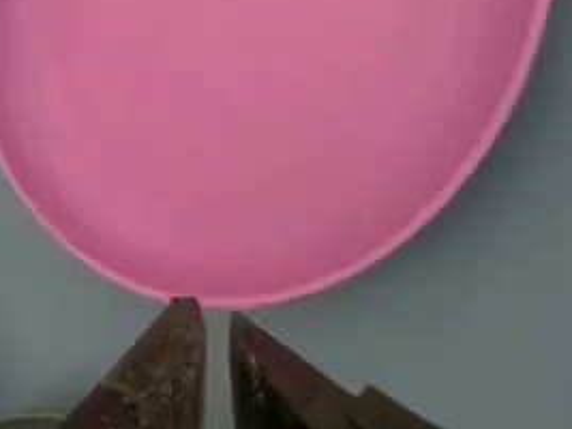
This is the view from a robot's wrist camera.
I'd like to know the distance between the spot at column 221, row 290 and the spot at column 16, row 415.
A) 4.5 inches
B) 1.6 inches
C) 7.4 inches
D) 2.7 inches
A) 4.5 inches
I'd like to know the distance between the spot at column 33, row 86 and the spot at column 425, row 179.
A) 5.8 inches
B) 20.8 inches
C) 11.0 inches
A) 5.8 inches
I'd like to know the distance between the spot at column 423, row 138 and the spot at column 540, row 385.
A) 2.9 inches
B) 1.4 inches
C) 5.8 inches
A) 2.9 inches
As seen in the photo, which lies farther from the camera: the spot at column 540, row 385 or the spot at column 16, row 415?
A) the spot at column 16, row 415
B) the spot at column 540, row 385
A) the spot at column 16, row 415
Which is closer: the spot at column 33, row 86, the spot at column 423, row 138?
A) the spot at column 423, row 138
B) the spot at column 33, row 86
A) the spot at column 423, row 138
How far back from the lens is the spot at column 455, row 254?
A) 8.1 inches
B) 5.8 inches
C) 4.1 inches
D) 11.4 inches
A) 8.1 inches
